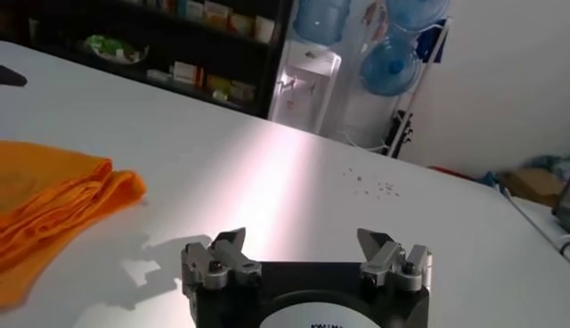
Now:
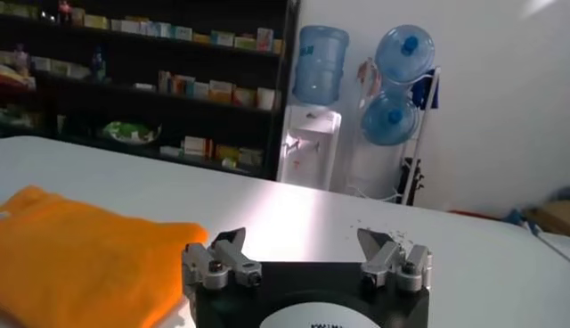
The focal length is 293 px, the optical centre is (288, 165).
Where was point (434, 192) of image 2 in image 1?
[419, 147]
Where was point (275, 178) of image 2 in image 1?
[267, 117]
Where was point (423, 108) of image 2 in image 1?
[426, 61]
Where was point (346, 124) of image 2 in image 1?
[344, 68]
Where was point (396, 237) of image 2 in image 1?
[384, 189]
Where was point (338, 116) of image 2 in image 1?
[338, 58]
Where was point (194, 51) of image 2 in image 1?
out of view
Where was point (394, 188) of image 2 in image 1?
[383, 139]
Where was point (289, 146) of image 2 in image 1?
[283, 84]
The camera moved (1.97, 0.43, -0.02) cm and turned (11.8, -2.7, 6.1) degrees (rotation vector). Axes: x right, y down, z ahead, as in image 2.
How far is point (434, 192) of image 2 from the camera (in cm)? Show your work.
Same point in image 1: (419, 147)
Lens distortion: small
Corrected for the turn = (419, 147) rotated by (-11.8, 2.7, -6.1) degrees = (437, 193)
Disparity in x = 437 - 434 = 3 px, too small to triangulate
Depth ~ 192.8 cm
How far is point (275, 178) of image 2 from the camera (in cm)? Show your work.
Same point in image 1: (267, 117)
Lens distortion: small
Corrected for the turn = (267, 117) rotated by (-11.8, 2.7, -6.1) degrees = (279, 179)
Disparity in x = 279 - 275 = 4 px, too small to triangulate
Depth ~ 167.3 cm
